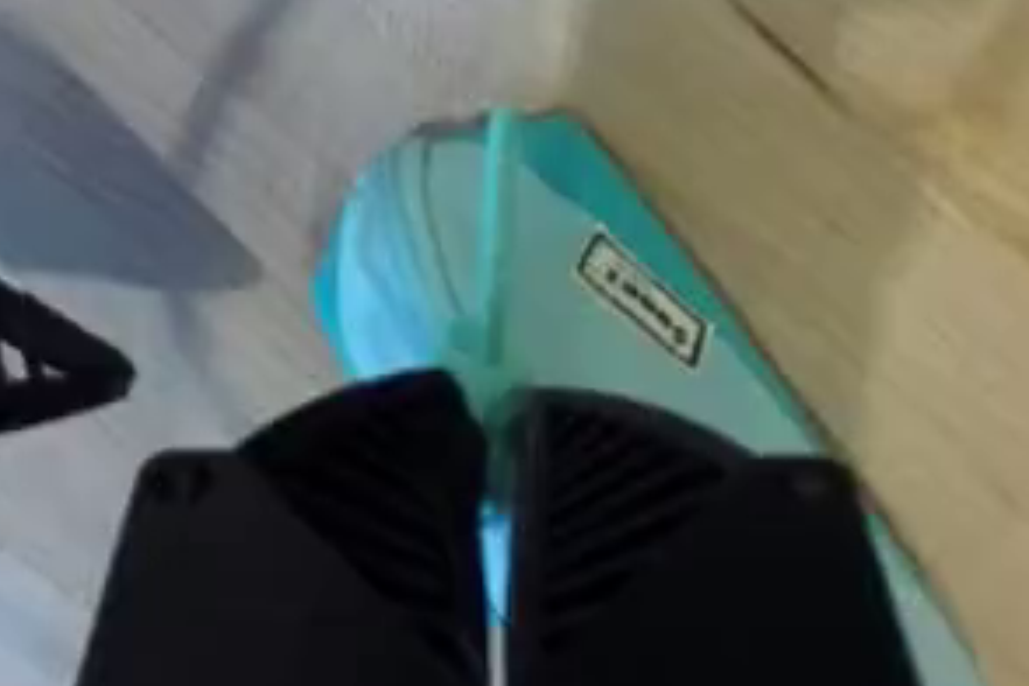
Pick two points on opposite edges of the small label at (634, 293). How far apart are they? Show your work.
Real size ≈ 3.3 cm
Edge pixels: (585, 249), (703, 354)
Size in the image = √((703 - 585)² + (354 - 249)²) = 158 px
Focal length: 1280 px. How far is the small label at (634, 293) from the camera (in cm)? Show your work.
Distance = focal length · real size / size in the image = 1280 · 3.3 / 158 = 26.7 cm
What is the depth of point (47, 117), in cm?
30.5
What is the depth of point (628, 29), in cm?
29.5
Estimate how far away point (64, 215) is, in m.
0.31
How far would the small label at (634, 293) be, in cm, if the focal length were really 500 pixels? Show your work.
Distance = focal length · real size / size in the image = 500 · 3.3 / 158 = 10.4 cm
